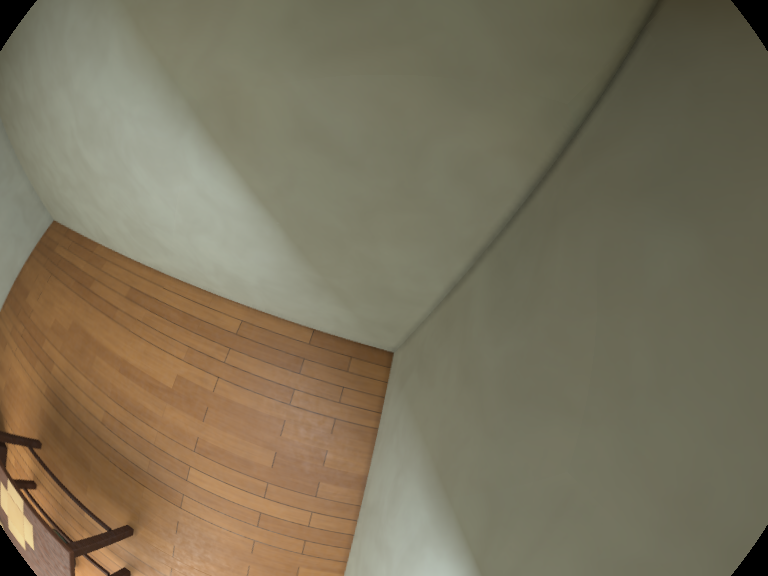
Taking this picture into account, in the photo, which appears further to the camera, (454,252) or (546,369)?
(454,252)

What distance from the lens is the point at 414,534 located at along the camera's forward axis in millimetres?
689

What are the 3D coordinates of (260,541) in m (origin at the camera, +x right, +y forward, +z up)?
(-0.825, 1.112, -1.693)

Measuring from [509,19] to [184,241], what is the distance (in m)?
1.897

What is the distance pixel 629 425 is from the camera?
0.822 ft

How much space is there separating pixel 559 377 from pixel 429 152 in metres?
0.684

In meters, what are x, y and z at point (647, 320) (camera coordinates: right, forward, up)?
(0.413, 0.281, -0.051)

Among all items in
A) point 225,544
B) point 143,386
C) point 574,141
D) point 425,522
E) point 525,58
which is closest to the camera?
point 525,58

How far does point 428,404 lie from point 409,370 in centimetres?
45.1

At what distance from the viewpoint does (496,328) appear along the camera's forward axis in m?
0.767

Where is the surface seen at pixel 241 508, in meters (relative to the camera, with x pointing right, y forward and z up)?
(-0.950, 1.210, -1.470)

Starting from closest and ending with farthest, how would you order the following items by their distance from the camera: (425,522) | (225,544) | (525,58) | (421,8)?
(421,8) < (525,58) < (425,522) < (225,544)

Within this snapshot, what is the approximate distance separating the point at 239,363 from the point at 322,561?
61.76 inches

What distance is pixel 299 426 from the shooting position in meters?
1.635

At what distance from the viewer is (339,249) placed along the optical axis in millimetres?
1192

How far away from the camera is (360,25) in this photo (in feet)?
1.454

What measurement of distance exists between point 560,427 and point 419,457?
726mm

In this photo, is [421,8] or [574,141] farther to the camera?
[574,141]

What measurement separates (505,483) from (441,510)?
31.7 centimetres

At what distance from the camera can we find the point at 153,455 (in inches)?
46.13

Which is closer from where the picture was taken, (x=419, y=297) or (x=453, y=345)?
(x=453, y=345)

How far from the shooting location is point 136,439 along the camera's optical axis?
3.846 ft

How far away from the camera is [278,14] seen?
1.353 feet
